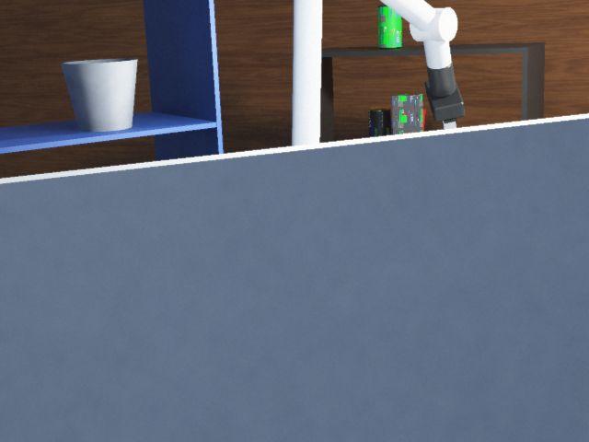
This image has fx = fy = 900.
the cup seen at column 101, row 93 distance from viewpoint = 1.0 m
Euclidean distance the spot at column 44, row 157 to the cup seen at column 101, row 93 = 3.4 m
the spot at column 108, row 112/the spot at column 244, row 86 farther from lens = The spot at column 244, row 86
depth at the spot at column 226, row 112 = 3.8 m
